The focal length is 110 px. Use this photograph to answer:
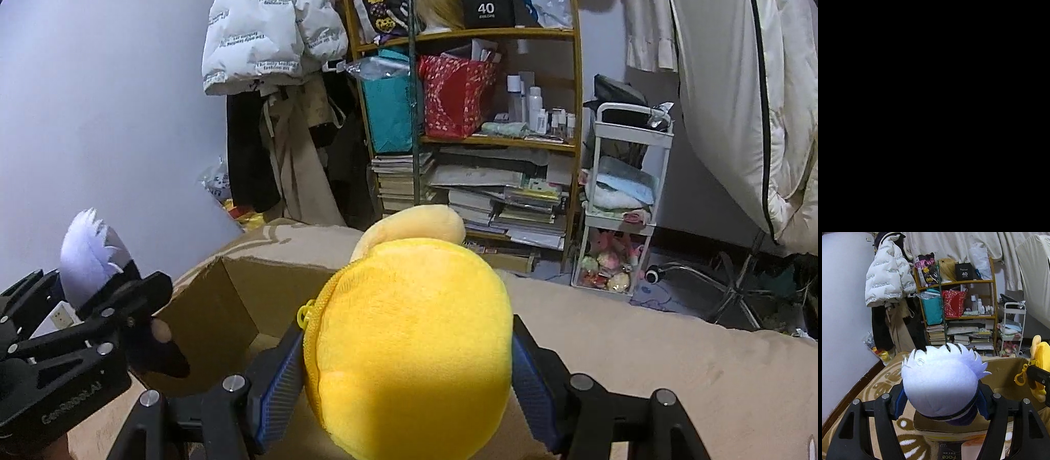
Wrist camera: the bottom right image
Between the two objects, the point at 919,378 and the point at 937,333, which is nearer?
the point at 919,378

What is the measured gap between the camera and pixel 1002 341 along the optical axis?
763 millimetres

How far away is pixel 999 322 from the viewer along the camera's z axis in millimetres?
873

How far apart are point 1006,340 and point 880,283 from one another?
1056 mm

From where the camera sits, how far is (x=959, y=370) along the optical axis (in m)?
0.074

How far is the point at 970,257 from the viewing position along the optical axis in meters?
0.671

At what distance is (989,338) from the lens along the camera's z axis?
961 mm

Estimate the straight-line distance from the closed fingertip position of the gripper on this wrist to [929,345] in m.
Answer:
1.029

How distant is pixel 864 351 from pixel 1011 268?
1.686m

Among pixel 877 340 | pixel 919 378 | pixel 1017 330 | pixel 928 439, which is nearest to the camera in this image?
pixel 919 378

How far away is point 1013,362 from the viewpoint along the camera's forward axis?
211 mm

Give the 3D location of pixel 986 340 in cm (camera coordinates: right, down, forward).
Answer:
(49.3, -5.7, 97.9)

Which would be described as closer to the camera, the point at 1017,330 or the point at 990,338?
the point at 1017,330

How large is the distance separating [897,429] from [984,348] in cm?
99.6

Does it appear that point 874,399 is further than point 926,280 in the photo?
No

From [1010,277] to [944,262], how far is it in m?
0.631

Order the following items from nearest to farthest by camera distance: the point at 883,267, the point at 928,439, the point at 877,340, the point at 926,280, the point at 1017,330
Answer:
the point at 928,439 < the point at 883,267 < the point at 1017,330 < the point at 926,280 < the point at 877,340

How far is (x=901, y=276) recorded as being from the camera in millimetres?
703

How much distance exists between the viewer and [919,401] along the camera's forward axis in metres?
0.071

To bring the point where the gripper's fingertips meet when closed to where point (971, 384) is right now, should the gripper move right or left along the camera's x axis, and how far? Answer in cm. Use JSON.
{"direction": "right", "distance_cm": 2.0}

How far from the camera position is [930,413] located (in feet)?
0.224

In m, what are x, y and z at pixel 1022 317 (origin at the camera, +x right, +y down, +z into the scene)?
(0.997, -0.332, 0.931)

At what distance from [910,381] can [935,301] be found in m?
0.880

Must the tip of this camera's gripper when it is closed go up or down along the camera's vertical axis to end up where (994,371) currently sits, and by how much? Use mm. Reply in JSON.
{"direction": "down", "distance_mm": 24}

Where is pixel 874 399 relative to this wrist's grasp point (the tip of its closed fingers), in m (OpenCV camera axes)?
(-0.229, 0.155, 0.182)

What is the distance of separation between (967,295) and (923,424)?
105.5 centimetres

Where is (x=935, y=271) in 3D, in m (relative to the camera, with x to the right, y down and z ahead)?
(-0.013, -0.673, 0.807)
